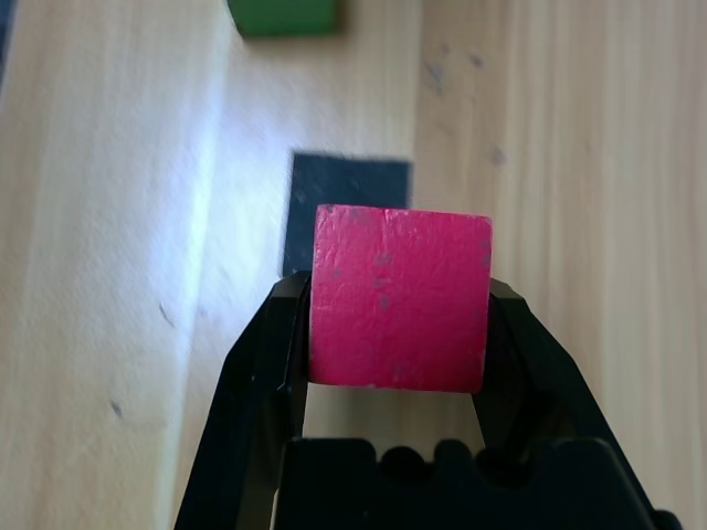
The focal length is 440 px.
Input: Always grabbing the leftmost remaining item in view, which of the green block seen at (256, 17) or the red block seen at (401, 276) gets picked second?
Output: the red block
Input: If this photo is mirrored horizontally, which side of the green block seen at (256, 17) will the red block seen at (401, 276) be on, right or left?
Output: left
Input: Trimming the image from the bottom edge upward, which of the red block seen at (401, 276) or the green block seen at (256, 17) stays visible longer?
Output: the green block
